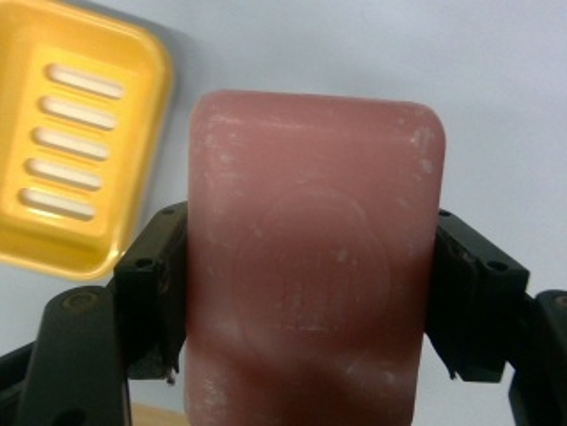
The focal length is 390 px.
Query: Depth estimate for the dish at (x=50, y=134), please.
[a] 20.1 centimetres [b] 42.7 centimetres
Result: a
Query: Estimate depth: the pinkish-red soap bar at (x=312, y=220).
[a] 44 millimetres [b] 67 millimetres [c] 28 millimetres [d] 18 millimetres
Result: b
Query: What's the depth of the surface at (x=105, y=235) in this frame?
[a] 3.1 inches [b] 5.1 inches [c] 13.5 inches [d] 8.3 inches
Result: d
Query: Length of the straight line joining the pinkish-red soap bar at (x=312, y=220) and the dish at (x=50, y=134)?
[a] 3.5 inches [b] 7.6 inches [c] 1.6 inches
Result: b
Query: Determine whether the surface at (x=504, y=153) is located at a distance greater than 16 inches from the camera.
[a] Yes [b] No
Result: b
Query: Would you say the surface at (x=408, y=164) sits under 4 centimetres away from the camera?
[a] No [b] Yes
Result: a
